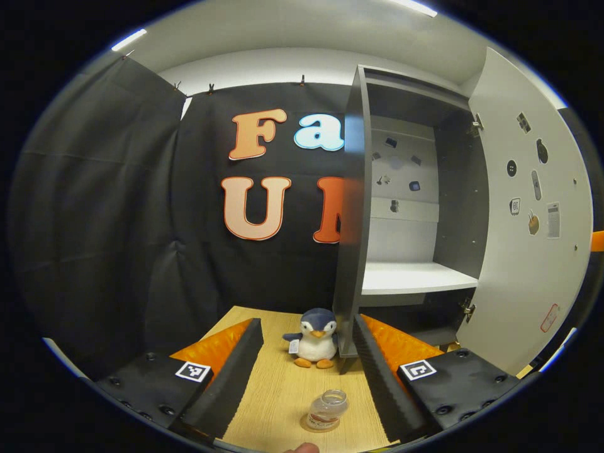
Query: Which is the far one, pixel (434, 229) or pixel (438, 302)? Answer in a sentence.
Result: Pixel (434, 229) lies farther out.
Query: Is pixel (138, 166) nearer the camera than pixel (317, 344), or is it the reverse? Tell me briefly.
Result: Pixel (317, 344), by the look of it.
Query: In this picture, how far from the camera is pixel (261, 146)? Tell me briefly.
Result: 86.8 cm.
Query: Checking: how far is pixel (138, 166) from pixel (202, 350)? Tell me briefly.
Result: Around 94.6 cm, point to point.
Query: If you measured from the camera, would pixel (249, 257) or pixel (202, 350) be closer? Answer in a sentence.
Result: Pixel (202, 350) is closest.
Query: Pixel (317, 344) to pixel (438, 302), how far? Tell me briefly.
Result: roughly 43.8 cm
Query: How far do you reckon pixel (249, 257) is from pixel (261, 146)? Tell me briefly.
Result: Looks like 58.3 cm.
